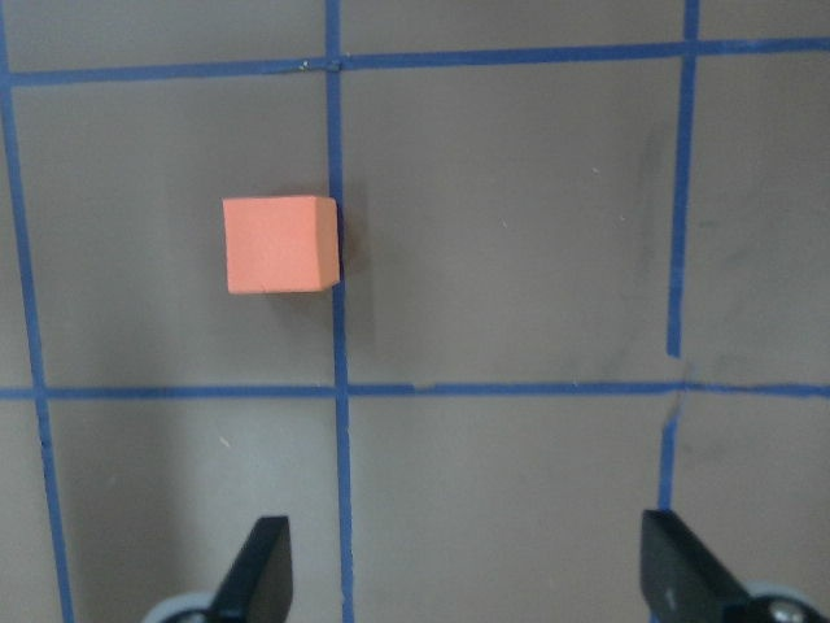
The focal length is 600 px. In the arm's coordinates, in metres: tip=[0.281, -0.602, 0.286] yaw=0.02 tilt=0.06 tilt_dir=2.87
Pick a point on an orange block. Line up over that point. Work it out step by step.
Orange block: at (280, 239)
Where the gripper would land: (458, 359)
Offset right in the picture ≈ -0.110 m
Offset up in the picture ≈ 0.087 m
Picture right, in the arm's axes = (cos(yaw), sin(yaw)) = (cos(0.02), sin(0.02)) = (1.000, 0.020)
Picture up, in the arm's axes = (-sin(yaw), cos(yaw)) = (-0.020, 1.000)
Move = offset right × picture right + offset up × picture up = -0.110 × (1.000, 0.020) + 0.087 × (-0.020, 1.000) = (-0.112, 0.085) m
Target = tip + move = (0.281, -0.602) + (-0.112, 0.085) = (0.169, -0.517) m
Length of the move = √((-0.112)² + 0.085²) = 0.141 m
Already lined up (within 0.02 m)? 0.141 ≥ 0.02, so no
